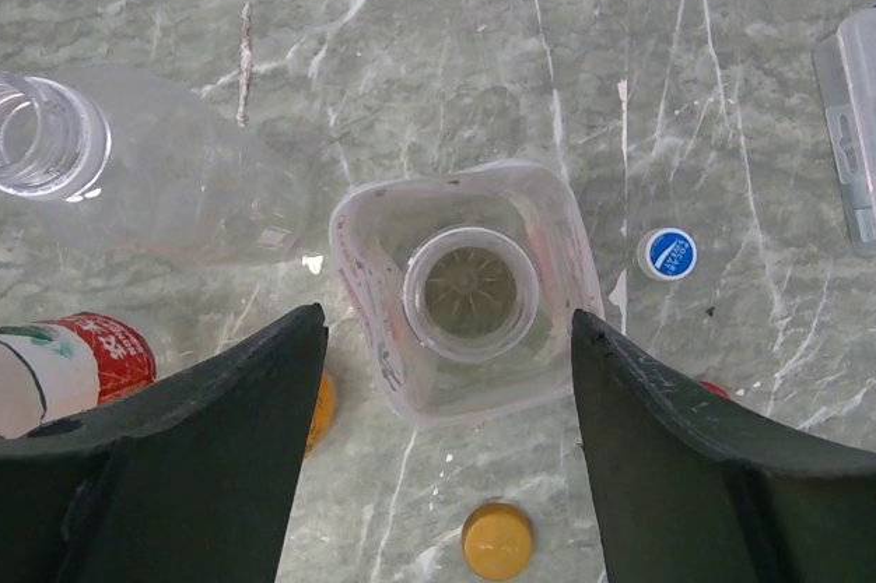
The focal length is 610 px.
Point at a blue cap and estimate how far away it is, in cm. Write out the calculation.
Position in the image: (668, 246)
Opposite edges: (638, 254), (696, 254)
Size in the image = 696 - 638 = 58 px
True size: about 3.2 cm
Distance from the camera = focal length * true size / size in the image = 610 * 3.2 / 58 = 33.7 cm
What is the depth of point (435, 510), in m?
0.347
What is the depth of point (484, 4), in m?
0.355
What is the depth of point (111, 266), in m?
0.347
